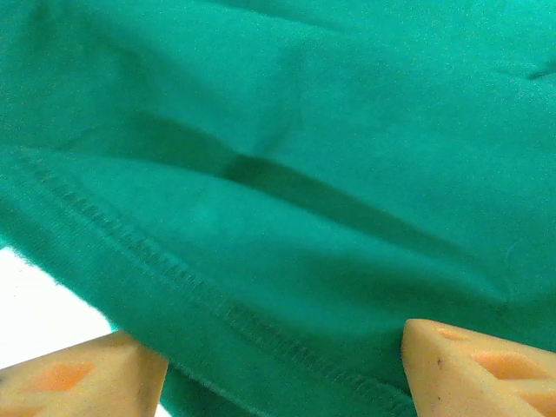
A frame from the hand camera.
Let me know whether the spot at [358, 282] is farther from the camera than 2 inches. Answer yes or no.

Yes

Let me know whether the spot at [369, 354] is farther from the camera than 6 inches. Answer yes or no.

No

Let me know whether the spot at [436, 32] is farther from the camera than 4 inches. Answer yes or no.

Yes

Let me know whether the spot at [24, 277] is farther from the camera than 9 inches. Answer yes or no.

No

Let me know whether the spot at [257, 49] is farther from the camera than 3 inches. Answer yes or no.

Yes

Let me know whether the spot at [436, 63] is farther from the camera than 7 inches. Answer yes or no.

No

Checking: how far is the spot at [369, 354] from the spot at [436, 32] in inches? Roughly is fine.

About 5 inches

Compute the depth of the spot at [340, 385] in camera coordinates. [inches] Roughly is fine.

About 3 inches

